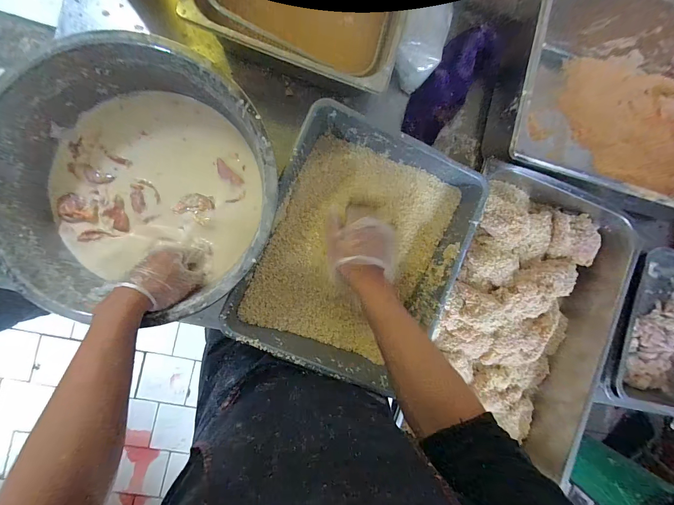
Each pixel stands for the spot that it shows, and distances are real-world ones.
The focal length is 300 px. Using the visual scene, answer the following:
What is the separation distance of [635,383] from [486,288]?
0.404 m

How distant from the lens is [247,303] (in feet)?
1.502

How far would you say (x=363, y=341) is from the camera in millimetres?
532

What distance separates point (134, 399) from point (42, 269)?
1.085 metres

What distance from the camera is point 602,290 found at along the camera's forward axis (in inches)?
22.26

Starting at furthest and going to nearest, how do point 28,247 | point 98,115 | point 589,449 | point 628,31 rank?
point 589,449 → point 628,31 → point 98,115 → point 28,247

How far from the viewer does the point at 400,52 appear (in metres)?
0.522

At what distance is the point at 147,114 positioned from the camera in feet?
1.538

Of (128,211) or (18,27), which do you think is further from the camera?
(18,27)

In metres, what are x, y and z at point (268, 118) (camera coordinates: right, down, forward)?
(-0.128, -0.248, 0.558)

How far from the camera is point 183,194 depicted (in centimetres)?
47.4

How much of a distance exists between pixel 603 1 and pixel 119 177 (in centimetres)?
83.3

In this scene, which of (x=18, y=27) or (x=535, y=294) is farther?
(x=18, y=27)

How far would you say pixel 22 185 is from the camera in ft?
1.356

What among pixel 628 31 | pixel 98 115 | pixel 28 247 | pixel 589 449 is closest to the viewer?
pixel 28 247

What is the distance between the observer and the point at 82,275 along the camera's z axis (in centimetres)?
43.3

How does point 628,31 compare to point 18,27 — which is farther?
point 18,27

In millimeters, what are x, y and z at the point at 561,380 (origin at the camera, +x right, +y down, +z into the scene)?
(423, 242, 568)

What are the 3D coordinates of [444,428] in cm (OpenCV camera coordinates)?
(11.5, 18.9, 32.2)

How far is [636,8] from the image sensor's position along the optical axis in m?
0.483

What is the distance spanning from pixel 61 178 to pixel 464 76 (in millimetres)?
677

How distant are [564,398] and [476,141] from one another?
1.680 feet

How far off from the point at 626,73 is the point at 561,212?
31.9cm
